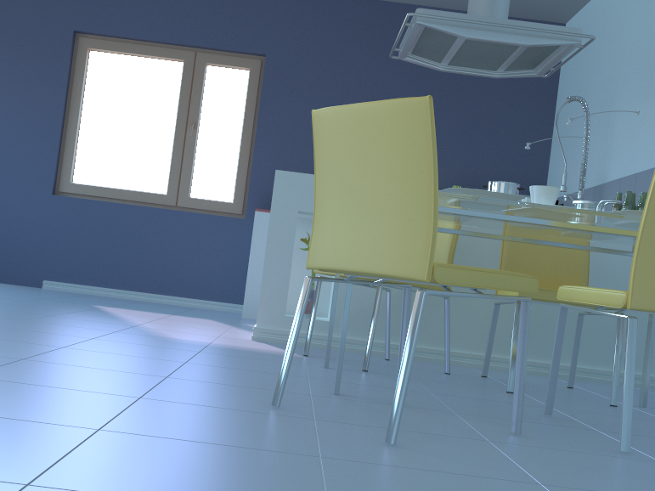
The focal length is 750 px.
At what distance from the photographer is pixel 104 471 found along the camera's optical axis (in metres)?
1.04

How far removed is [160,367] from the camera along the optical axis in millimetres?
2168

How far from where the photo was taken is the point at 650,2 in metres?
4.41

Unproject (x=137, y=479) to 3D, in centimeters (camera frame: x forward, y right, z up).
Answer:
(103, -26, -32)

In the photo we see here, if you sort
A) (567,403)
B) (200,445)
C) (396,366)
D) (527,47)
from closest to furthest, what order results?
(200,445) < (567,403) < (396,366) < (527,47)

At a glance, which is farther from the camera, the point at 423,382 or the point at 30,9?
the point at 30,9

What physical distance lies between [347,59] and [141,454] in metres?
4.96

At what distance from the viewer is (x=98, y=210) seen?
18.5ft

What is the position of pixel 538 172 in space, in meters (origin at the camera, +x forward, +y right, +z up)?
(5.82, 1.60, 0.55)

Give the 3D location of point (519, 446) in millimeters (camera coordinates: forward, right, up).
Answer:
(1659, 421, -441)

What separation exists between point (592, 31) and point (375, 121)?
424 cm

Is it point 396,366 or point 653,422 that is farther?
point 396,366

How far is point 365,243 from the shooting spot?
163cm

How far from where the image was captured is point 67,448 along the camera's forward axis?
1138mm

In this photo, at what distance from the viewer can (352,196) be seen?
1670 millimetres

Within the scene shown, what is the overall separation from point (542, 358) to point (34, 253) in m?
3.86

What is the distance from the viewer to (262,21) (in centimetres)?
577

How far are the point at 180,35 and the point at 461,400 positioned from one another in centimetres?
430

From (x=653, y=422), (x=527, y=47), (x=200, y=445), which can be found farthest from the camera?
(x=527, y=47)

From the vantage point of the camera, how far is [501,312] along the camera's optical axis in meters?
3.54

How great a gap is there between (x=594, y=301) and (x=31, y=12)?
512 centimetres

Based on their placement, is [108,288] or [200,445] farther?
[108,288]

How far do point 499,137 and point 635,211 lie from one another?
149 inches
